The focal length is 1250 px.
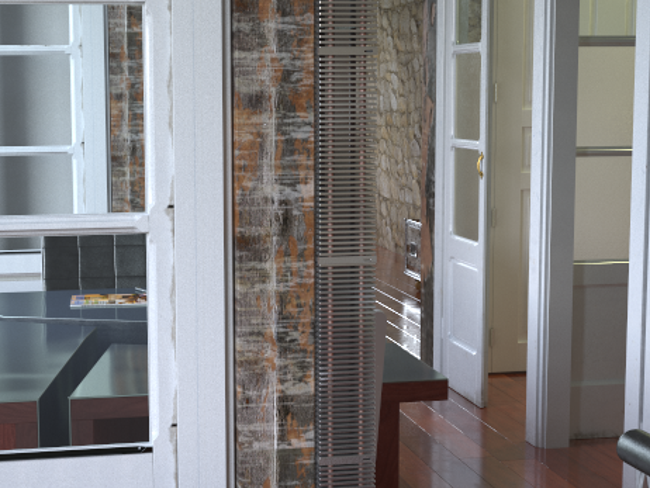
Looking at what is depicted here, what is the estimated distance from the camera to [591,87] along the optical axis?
4.98m

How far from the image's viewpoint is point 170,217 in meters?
2.36

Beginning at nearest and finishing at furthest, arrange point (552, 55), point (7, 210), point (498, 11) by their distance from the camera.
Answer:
point (7, 210) → point (552, 55) → point (498, 11)

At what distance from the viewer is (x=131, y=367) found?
2387mm

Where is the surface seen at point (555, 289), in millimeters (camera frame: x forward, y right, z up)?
(4925, 891, -175)

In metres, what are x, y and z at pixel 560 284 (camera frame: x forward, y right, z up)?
(4.93, 0.91, -0.16)

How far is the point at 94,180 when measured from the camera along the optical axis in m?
2.33

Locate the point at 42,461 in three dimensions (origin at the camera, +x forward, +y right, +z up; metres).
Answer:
(2.35, -0.54, -0.42)

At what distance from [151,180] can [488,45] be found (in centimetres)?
332

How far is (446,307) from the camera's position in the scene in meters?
6.01

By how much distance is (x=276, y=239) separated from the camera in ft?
7.84

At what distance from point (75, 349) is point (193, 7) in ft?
2.25

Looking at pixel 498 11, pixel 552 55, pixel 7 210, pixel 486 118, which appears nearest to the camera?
pixel 7 210

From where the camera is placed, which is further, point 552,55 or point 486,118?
point 486,118

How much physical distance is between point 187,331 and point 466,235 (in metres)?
3.52

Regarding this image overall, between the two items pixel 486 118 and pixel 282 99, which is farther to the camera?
pixel 486 118

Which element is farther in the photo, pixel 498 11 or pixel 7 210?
pixel 498 11

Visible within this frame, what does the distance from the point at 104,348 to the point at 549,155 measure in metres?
2.85

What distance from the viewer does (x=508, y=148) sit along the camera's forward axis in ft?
20.2

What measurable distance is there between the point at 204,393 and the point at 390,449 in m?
1.44

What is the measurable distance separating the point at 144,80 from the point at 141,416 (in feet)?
2.13

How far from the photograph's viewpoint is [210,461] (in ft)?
7.94

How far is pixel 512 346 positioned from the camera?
627 centimetres
